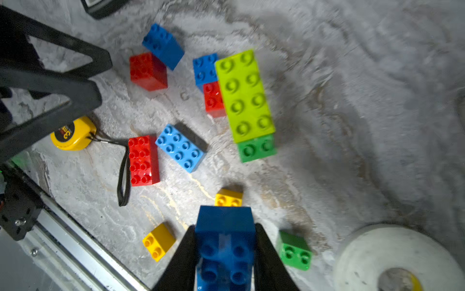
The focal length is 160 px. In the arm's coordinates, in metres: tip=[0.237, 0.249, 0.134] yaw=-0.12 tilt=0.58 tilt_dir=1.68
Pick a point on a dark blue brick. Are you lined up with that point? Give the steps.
Dark blue brick: pixel (225, 241)
Going straight down, the gripper lands at: (226, 235)
Gap right in the picture ≈ 0.001 m
Gap up in the picture ≈ 0.002 m
Picture right, in the arm's axes = (cos(yaw), sin(yaw)) = (cos(-0.12), sin(-0.12)) = (0.993, -0.120)
Picture up, in the arm's axes = (-sin(yaw), cos(yaw)) = (0.120, 0.993)
Move = gap right × picture right + gap up × picture up = 0.001 × (0.993, -0.120) + 0.002 × (0.120, 0.993) = (0.001, 0.002) m
Target = tip + move = (0.237, 0.249) + (0.001, 0.002) = (0.238, 0.251) m
Length of the move = √(0.001² + 0.002²) = 0.002 m
Lined up (within 0.02 m)? 0.002 < 0.02, so yes
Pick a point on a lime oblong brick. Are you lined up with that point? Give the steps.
Lime oblong brick: pixel (244, 95)
Going straight down, the gripper lands at: (226, 235)
Gap right in the picture ≈ 0.010 m
Gap up in the picture ≈ 0.087 m
Picture right, in the arm's axes = (cos(yaw), sin(yaw)) = (cos(-0.12), sin(-0.12)) = (0.993, -0.120)
Picture up, in the arm's axes = (-sin(yaw), cos(yaw)) = (0.120, 0.993)
Move = gap right × picture right + gap up × picture up = 0.010 × (0.993, -0.120) + 0.087 × (0.120, 0.993) = (0.020, 0.085) m
Target = tip + move = (0.237, 0.249) + (0.020, 0.085) = (0.257, 0.334) m
Length of the move = √(0.020² + 0.085²) = 0.087 m
Lined up (within 0.02 m)? 0.087 ≥ 0.02, so no
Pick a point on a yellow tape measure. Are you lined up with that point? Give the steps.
Yellow tape measure: pixel (73, 136)
Going straight down, the gripper lands at: (226, 235)
Gap right in the picture ≈ -0.241 m
Gap up in the picture ≈ 0.071 m
Picture right, in the arm's axes = (cos(yaw), sin(yaw)) = (cos(-0.12), sin(-0.12)) = (0.993, -0.120)
Picture up, in the arm's axes = (-sin(yaw), cos(yaw)) = (0.120, 0.993)
Move = gap right × picture right + gap up × picture up = -0.241 × (0.993, -0.120) + 0.071 × (0.120, 0.993) = (-0.231, 0.099) m
Target = tip + move = (0.237, 0.249) + (-0.231, 0.099) = (0.006, 0.348) m
Length of the move = √((-0.231)² + 0.099²) = 0.251 m
Lined up (within 0.02 m)? 0.251 ≥ 0.02, so no
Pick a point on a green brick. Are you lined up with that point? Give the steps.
Green brick: pixel (256, 149)
Going straight down, the gripper lands at: (226, 235)
Gap right in the picture ≈ 0.019 m
Gap up in the picture ≈ 0.050 m
Picture right, in the arm's axes = (cos(yaw), sin(yaw)) = (cos(-0.12), sin(-0.12)) = (0.993, -0.120)
Picture up, in the arm's axes = (-sin(yaw), cos(yaw)) = (0.120, 0.993)
Move = gap right × picture right + gap up × picture up = 0.019 × (0.993, -0.120) + 0.050 × (0.120, 0.993) = (0.025, 0.047) m
Target = tip + move = (0.237, 0.249) + (0.025, 0.047) = (0.262, 0.296) m
Length of the move = √(0.025² + 0.047²) = 0.053 m
Lined up (within 0.02 m)? 0.053 ≥ 0.02, so no
